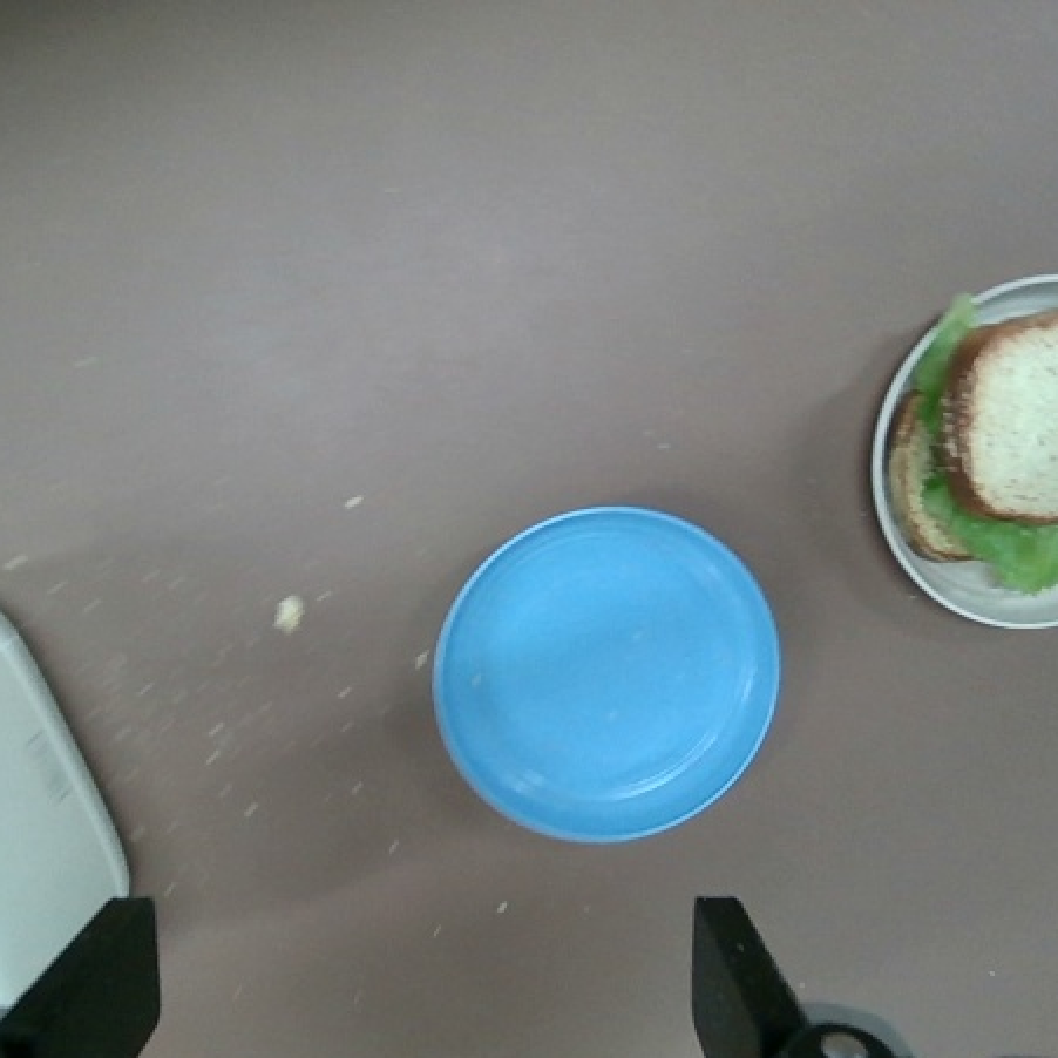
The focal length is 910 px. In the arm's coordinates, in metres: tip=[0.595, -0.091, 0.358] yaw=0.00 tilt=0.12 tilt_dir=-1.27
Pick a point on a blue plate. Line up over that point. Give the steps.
Blue plate: pixel (606, 679)
Where the gripper would land: (445, 553)
Offset right in the image: about 0.093 m
Offset up in the image: about -0.077 m
Image right, in the arm's axes = (cos(yaw), sin(yaw)) = (cos(0.00), sin(0.00)) = (1.000, 0.000)
Image up, in the arm's axes = (-sin(yaw), cos(yaw)) = (0.000, 1.000)
Move = offset right * image right + offset up * image up = 0.093 * (1.000, 0.000) + (-0.077) * (0.000, 1.000) = (0.093, -0.077) m
Goal = tip + move = (0.595, -0.091) + (0.093, -0.077) = (0.688, -0.168) m
Length of the move = sqrt(0.093^2 + (-0.077)^2) = 0.121 m
Lined up before moving (within 0.02 m)? 0.121 >= 0.02, so no
